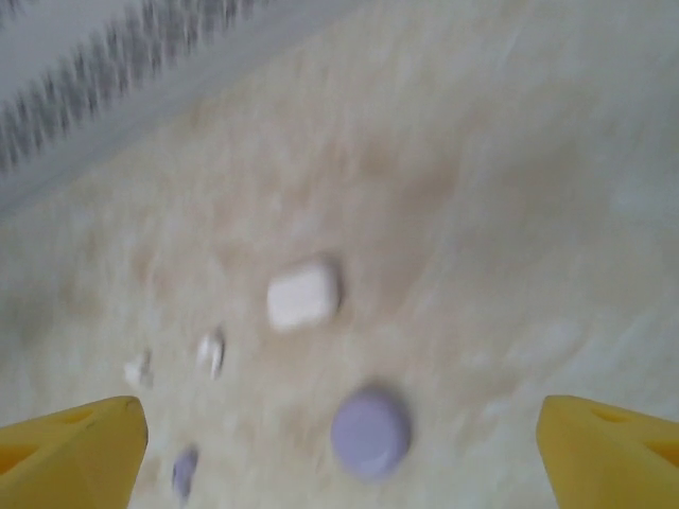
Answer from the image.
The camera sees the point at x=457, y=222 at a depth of 29.8 cm.
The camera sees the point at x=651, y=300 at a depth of 22.6 cm.
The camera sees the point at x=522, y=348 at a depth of 24.8 cm.
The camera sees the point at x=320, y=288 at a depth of 30.8 cm.
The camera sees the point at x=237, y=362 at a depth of 34.4 cm.
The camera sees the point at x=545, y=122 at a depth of 29.3 cm.
